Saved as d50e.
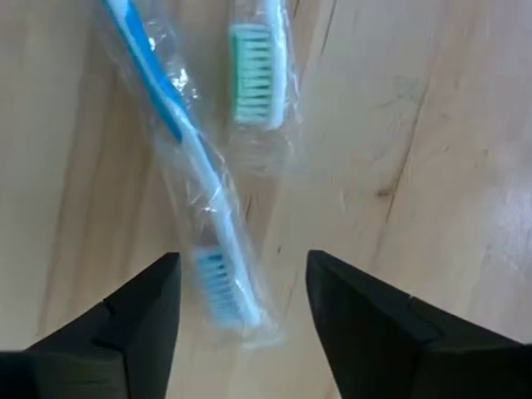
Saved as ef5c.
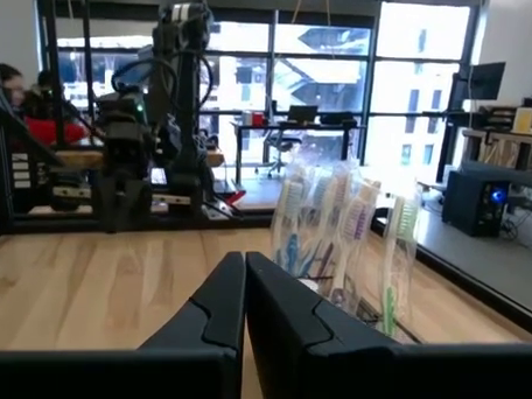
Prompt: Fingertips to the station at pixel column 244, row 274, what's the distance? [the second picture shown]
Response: 0.021 metres

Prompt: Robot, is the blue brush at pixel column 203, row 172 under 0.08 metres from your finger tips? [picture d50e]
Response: yes

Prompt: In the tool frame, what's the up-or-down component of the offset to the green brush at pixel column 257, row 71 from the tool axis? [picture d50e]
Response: 0.053 metres up

